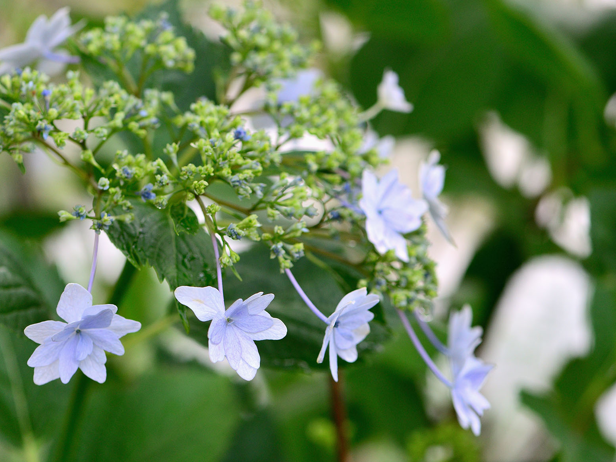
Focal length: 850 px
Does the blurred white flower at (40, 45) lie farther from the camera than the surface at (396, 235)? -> Yes
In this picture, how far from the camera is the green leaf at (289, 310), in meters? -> Around 0.280 meters
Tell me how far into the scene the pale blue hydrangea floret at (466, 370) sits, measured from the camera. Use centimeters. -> Around 25.5 centimeters
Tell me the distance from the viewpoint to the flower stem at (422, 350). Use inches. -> Around 10.6 inches
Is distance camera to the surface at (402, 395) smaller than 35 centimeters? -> No
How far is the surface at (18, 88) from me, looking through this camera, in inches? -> Around 9.9 inches
